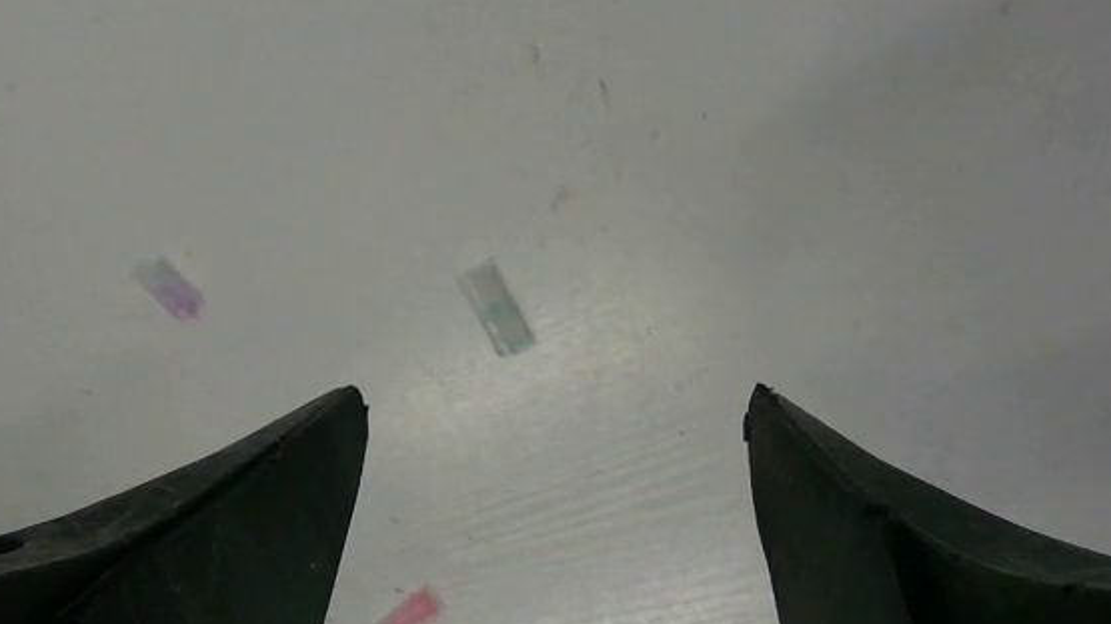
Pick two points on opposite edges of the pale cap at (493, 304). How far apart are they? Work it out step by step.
Physical span: about 4.3 cm
Opposite edges: (473, 268), (519, 352)
Apparent span = sqrt((519 - 473)^2 + (352 - 268)^2) = 96 px
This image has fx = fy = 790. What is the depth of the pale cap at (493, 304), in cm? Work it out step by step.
Distance from the camera = focal length * physical span / apparent span = 790 * 4.3 / 96 = 35.4 cm
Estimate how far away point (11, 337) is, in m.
0.465
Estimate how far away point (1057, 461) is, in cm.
26.0
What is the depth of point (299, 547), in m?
0.116
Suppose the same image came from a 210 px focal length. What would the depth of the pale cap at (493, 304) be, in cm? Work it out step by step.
Distance from the camera = focal length * physical span / apparent span = 210 * 4.3 / 96 = 9.4 cm
